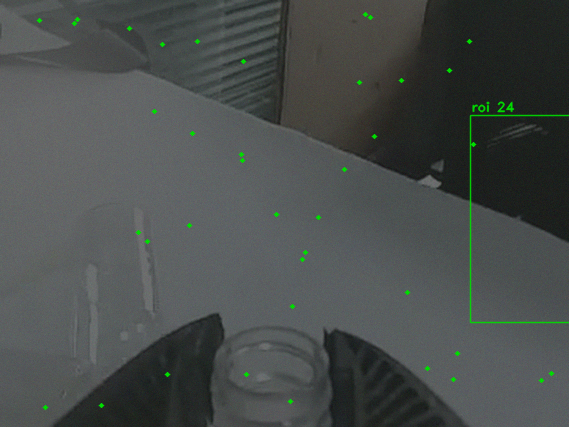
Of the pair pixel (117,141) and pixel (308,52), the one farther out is pixel (308,52).
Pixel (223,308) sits 334 mm from the camera.
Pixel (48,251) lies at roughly 359 mm from the camera.
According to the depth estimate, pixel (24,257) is 354 mm from the camera.
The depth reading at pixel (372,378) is 120 mm.
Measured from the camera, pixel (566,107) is 471 mm away.
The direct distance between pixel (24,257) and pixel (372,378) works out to 274 mm.
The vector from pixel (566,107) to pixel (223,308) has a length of 280 mm.
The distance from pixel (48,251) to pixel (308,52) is 699 mm.
